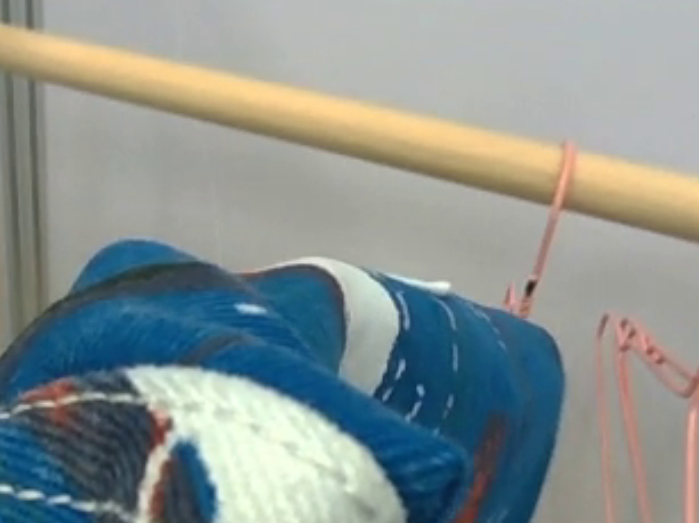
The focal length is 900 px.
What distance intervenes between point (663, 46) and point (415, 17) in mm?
175

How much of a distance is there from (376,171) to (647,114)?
205mm

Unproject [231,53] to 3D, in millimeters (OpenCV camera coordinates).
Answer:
(-100, -173, 749)

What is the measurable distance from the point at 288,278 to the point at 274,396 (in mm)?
47

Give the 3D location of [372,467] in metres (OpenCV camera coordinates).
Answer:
(0.002, 0.019, 0.080)

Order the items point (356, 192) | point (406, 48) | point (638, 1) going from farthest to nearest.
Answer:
point (356, 192)
point (406, 48)
point (638, 1)

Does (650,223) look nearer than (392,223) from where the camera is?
Yes

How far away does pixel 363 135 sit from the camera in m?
0.448

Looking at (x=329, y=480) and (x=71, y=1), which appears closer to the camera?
(x=329, y=480)

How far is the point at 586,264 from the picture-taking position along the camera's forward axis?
27.01 inches

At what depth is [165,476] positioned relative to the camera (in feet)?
0.238

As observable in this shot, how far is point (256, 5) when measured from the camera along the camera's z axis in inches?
28.56

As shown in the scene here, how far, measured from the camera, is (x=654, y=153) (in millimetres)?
647

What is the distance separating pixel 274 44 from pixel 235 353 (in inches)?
26.49

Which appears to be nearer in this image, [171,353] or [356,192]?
[171,353]

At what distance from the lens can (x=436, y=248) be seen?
0.730 m

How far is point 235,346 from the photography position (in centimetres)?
8.8

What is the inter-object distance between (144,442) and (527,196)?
36.8 cm

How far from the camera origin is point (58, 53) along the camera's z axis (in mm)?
508

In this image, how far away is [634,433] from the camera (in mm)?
707

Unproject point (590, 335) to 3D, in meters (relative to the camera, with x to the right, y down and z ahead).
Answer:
(0.184, 0.058, 0.704)

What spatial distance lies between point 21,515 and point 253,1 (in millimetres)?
692

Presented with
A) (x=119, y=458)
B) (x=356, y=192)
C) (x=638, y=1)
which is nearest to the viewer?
(x=119, y=458)
